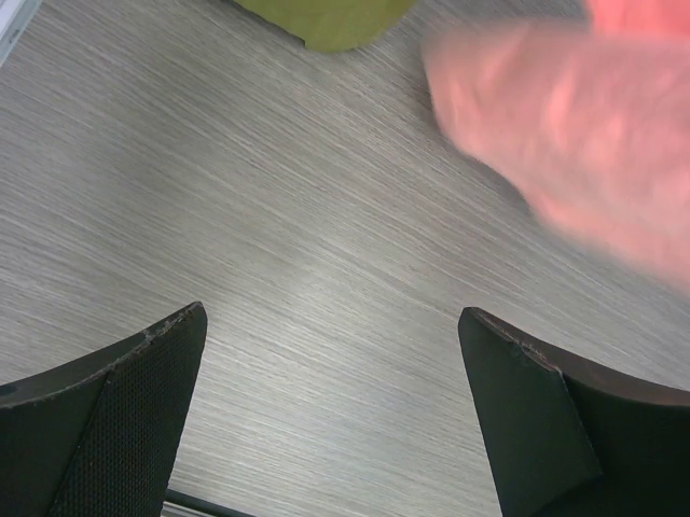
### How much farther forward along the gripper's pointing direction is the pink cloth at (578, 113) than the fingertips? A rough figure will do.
14 centimeters

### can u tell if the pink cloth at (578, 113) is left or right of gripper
Right

